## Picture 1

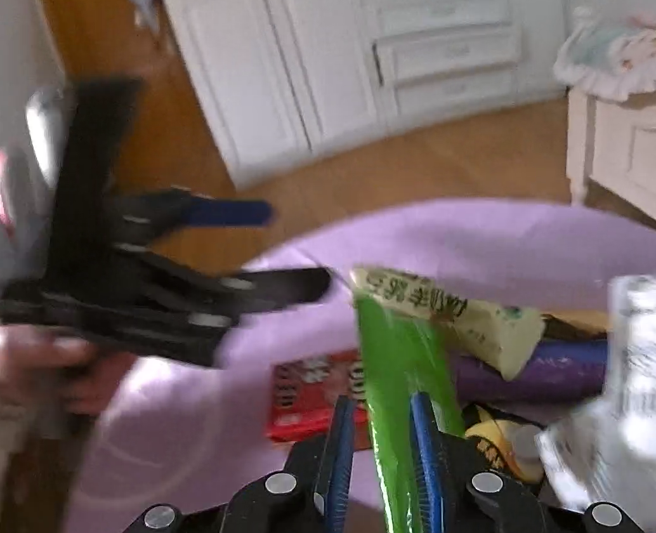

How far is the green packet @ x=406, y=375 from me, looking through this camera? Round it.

Approx. 17 cm

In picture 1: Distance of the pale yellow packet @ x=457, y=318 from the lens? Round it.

Approx. 19 cm

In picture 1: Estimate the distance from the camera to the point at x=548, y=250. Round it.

Approx. 26 cm

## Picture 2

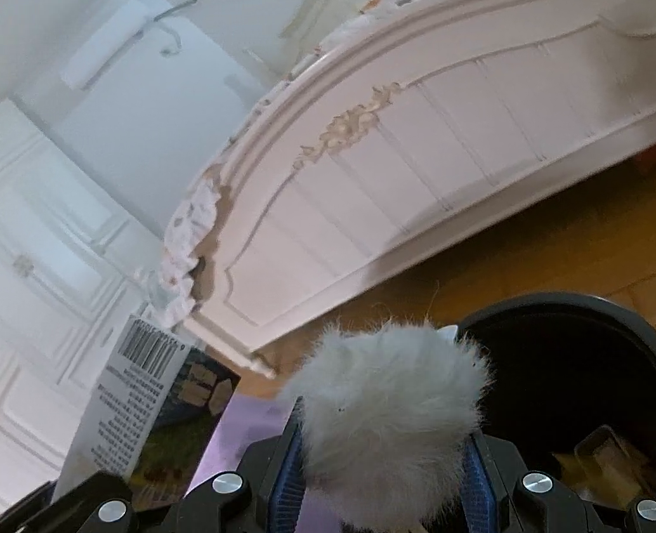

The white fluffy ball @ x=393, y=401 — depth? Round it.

Approx. 9 cm

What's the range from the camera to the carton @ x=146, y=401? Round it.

Approx. 13 cm

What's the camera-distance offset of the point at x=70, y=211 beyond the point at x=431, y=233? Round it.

Approx. 131 cm

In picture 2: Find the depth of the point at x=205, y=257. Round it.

Approx. 116 cm

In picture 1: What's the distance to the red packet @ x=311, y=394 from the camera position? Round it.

Approx. 20 cm

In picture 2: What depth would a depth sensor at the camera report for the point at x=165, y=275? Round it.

Approx. 120 cm

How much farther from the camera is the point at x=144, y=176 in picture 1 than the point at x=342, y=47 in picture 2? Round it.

195 cm

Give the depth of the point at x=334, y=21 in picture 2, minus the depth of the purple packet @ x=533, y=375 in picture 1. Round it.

225 cm

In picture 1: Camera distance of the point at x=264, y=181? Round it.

Approx. 201 cm

